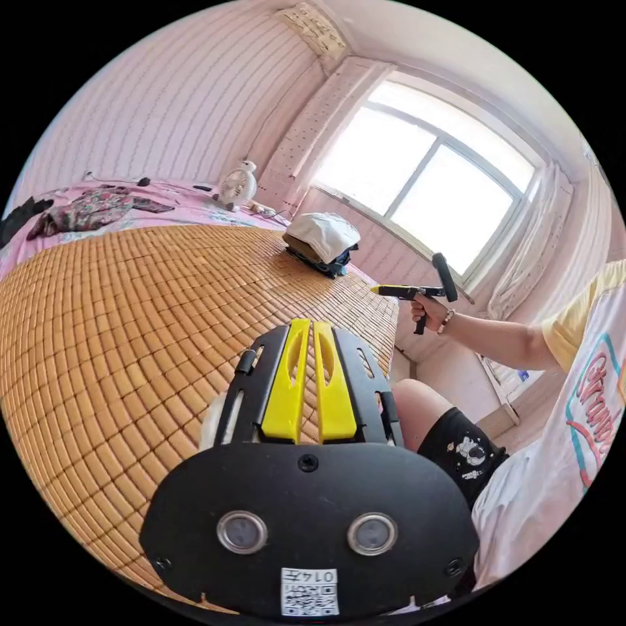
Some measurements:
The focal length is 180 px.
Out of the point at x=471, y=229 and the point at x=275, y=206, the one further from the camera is the point at x=275, y=206.
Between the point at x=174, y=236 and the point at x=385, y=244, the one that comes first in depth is the point at x=174, y=236.
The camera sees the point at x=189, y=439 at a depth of 14.3 centimeters.
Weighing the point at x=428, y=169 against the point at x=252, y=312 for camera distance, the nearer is the point at x=252, y=312.
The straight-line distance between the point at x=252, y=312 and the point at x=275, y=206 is 169.5 centimeters.
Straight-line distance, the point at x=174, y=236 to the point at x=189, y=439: 52.5 centimeters.
